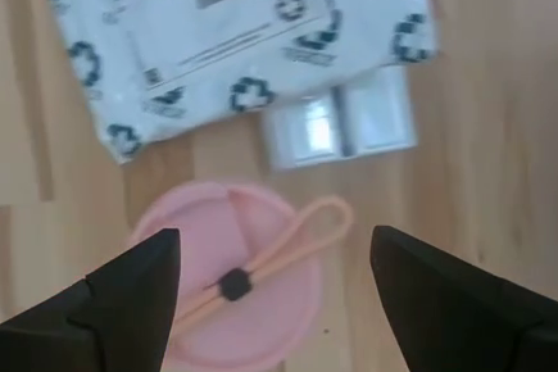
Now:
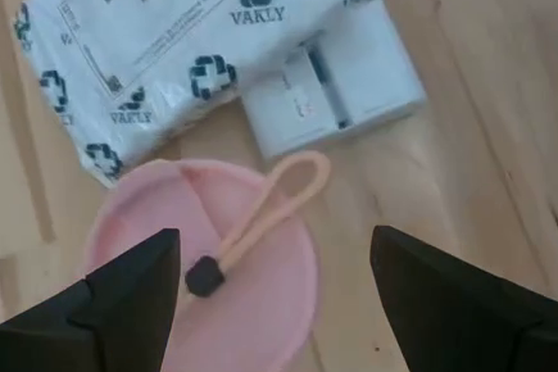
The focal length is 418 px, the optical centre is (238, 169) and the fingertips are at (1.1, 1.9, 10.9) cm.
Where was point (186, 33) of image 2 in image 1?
[237, 53]
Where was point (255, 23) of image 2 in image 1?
[304, 62]
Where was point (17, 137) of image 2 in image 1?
[24, 89]
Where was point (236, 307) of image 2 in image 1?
[255, 310]
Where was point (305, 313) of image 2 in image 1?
[307, 319]
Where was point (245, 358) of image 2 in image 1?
[255, 348]
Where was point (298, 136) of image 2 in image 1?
[308, 157]
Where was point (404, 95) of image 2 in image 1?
[402, 140]
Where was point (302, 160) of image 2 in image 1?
[330, 204]
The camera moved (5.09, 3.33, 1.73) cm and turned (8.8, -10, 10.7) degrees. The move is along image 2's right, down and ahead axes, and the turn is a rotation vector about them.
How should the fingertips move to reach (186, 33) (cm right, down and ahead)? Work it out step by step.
Same point in image 1: (237, 53)
Lens distortion: small
With the camera's turn undone = (237, 53) rotated by (-8.8, 10, -10.7) degrees = (294, 114)
Disparity in x = 294 - 186 = 108 px
Pixels from centre = 294 - 238 = 56 px
Depth = (focal length * move right - pixels from centre * move ahead) / disparity = (418 * 5.09 - 56 * 1.73) / 108 = (2127.62 - 96.88) / 108 = 2030.74 / 108 = 18.8 cm
Right of the camera = (x - centre x) * depth / focal length = (186 - 238) * 18.8 / 418 = -2.3 cm
Down from the camera = (y - centre y) * depth / focal length = (33 - 169) * 18.8 / 418 = -6.1 cm
Offset = (right, down, depth) - fingertips = (-2.3, -6.1, 18.8) - (1.1, 1.9, 10.9) = (-3.4, -8.0, 7.9) cm
Is that point where the fingertips would close? no
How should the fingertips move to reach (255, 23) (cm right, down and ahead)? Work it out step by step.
Same point in image 1: (304, 62)
Lens distortion: small
With the camera's turn undone = (304, 62) rotated by (-8.8, 10, -10.7) degrees = (363, 108)
Disparity in x = 363 - 255 = 108 px
Pixels from centre = 363 - 238 = 125 px
Depth = (focal length * move right - pixels from centre * move ahead) / disparity = (418 * 5.09 - 125 * 1.73) / 108 = (2127.62 - 216.25) / 108 = 1911.37 / 108 = 17.7 cm
Right of the camera = (x - centre x) * depth / focal length = (255 - 238) * 17.7 / 418 = 0.7 cm
Down from the camera = (y - centre y) * depth / focal length = (23 - 169) * 17.7 / 418 = -6.2 cm
Offset = (right, down, depth) - fingertips = (0.7, -6.2, 17.7) - (1.1, 1.9, 10.9) = (-0.4, -8.1, 6.8) cm
Is that point where the fingertips would close? no
